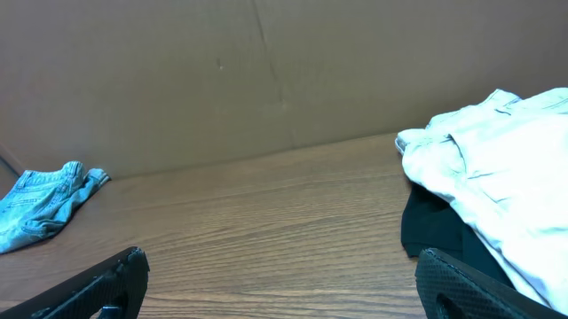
Tell me which way, left or right, the TCP should go for the black garment at (436,225).
=> right
Along the approach direction, how far must the gripper still advance to reach the shorts at (506,177)?
=> 198mm
Operator check: the shorts at (506,177) left or right of TCP?
=> right
Project the fingertip-to-black garment at (436,225) vector onto the approach axis: how long is it?
=> 189mm
